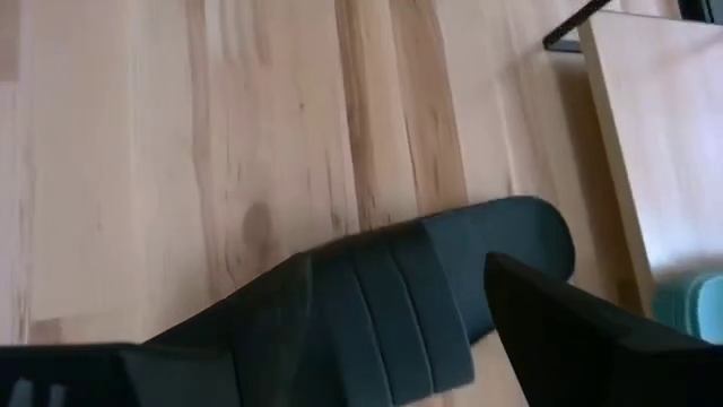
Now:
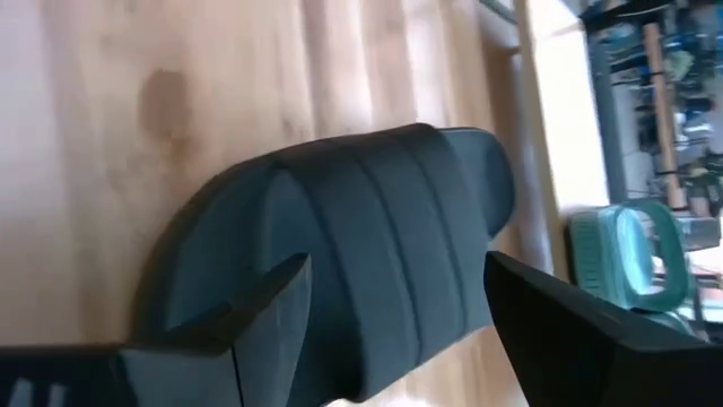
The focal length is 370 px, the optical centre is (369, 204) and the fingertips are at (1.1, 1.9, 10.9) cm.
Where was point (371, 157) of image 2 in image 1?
[359, 258]
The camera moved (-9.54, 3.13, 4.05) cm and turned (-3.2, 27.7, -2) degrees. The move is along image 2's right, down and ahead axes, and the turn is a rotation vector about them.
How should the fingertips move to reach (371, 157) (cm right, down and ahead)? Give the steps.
Same point in image 1: (359, 258)
Lens distortion: small
Without the rotation = (359, 258) rotated by (3.2, -27.7, 2) degrees = (161, 239)
Disparity in x = 161 - 371 = -210 px
Pixels from centre = 161 - 369 = -208 px
Depth = (focal length · move right - pixels from centre · move ahead) / disparity = (370 · (-9.54) - (-208) · 4.05) / (-210) = (-3529.8 - (-842.4)) / (-210) = -2687.4 / (-210) = 12.8 cm
Right of the camera = (x - centre x) · depth / focal length = (371 - 369) · 12.8 / 370 = 0.1 cm
Down from the camera = (y - centre y) · depth / focal length = (157 - 204) · 12.8 / 370 = -1.6 cm
From the fingertips = (right, down, depth) - fingertips = (0.1, -1.6, 12.8) - (1.1, 1.9, 10.9) = (-1.0, -3.5, 1.9) cm
Between the fingers? no
